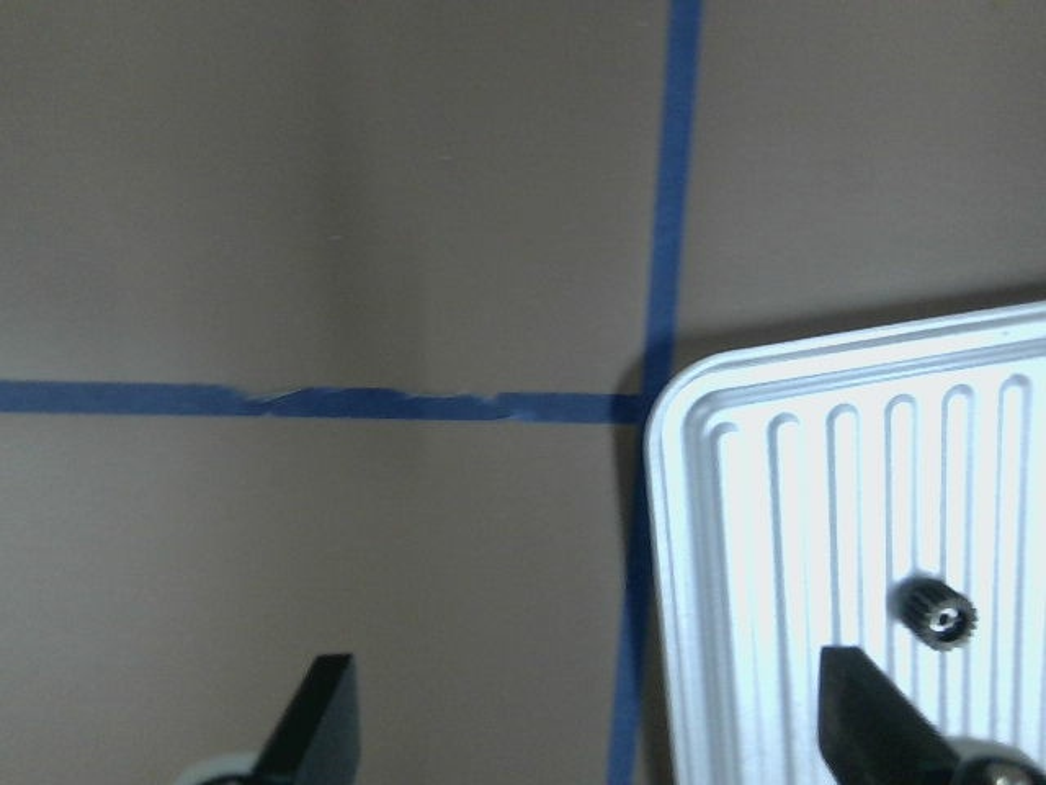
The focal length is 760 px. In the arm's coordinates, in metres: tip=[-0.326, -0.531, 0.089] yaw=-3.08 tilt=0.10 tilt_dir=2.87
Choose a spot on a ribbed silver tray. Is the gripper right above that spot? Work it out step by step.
Ribbed silver tray: pixel (826, 470)
Where the gripper would land: (534, 522)
Gap right in the picture ≈ 0.101 m
Gap up in the picture ≈ 0.014 m
Picture right, in the arm's axes = (cos(yaw), sin(yaw)) = (cos(-3.08), sin(-3.08)) = (-0.998, -0.062)
Picture up, in the arm's axes = (-sin(yaw), cos(yaw)) = (0.062, -0.998)
Move = gap right × picture right + gap up × picture up = 0.101 × (-0.998, -0.062) + 0.014 × (0.062, -0.998) = (-0.100, -0.020) m
Goal = tip + move = (-0.326, -0.531) + (-0.100, -0.020) = (-0.426, -0.551) m
Distance to move = √((-0.100)² + (-0.020)²) = 0.102 m
Lined up (within 0.02 m)? 0.102 ≥ 0.02, so no
